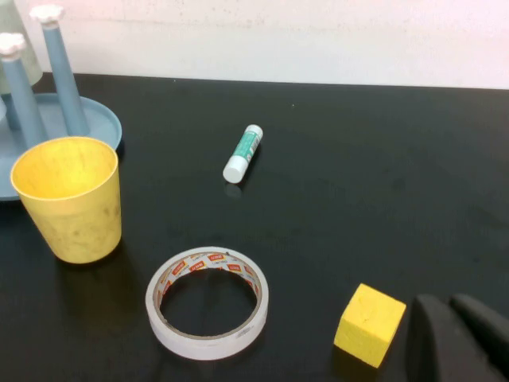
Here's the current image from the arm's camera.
**In terms of actual physical length, which is longer, the small yellow block near (x=371, y=316) or the yellow cup?**
the yellow cup

**Measured from the small yellow block near (x=371, y=316), is the yellow cup up or down in the camera frame?**
up

**To bring the yellow cup to the small yellow block near (x=371, y=316), is the motion to the right or to the left in the image?**
right

